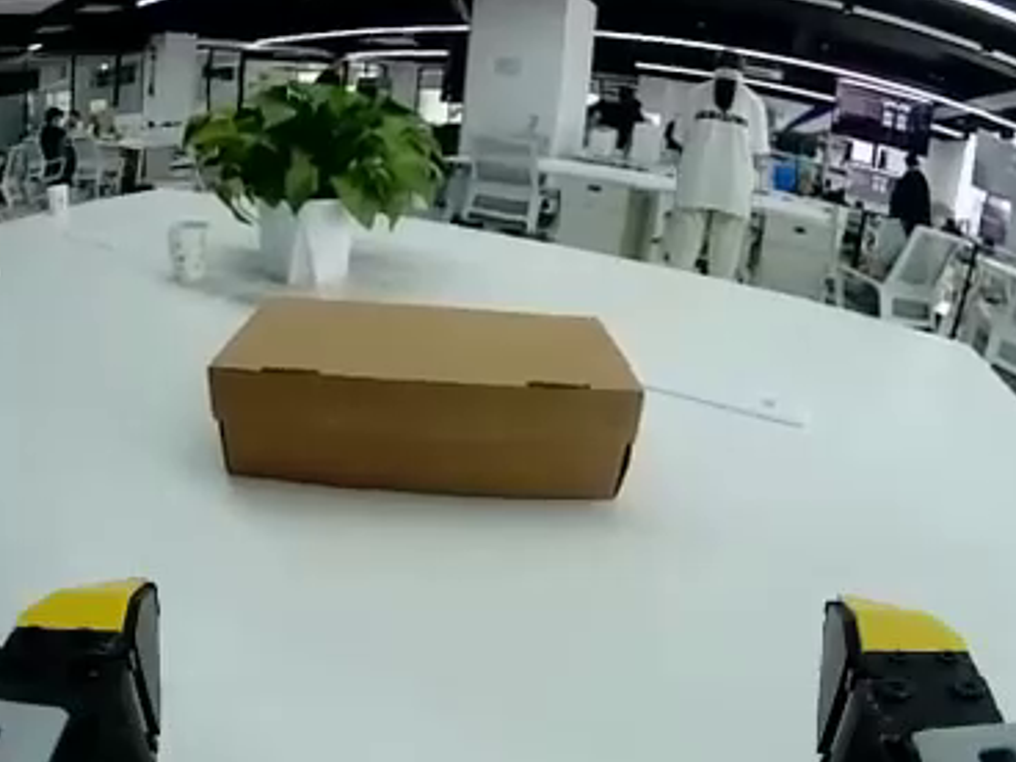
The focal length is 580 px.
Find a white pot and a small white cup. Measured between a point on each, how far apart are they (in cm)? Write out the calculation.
White pot: pixel (307, 244), depth ≈ 82.2 cm
Small white cup: pixel (186, 236), depth ≈ 80.2 cm
Gap in the image plane ≈ 19.8 cm
Depth gap = 82.2 - 80.2 = 2.0 cm
Distance = √(gap in the image plane² + depth gap²) = √(19.8² + 2.0²) = 19.9 cm
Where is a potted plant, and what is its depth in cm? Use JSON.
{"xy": [302, 161], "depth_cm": 69.9}
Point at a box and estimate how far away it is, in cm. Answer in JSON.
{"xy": [382, 396], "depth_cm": 37.3}
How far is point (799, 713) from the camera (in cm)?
22.6
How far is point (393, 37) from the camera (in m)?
5.59
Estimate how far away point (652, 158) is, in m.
5.43
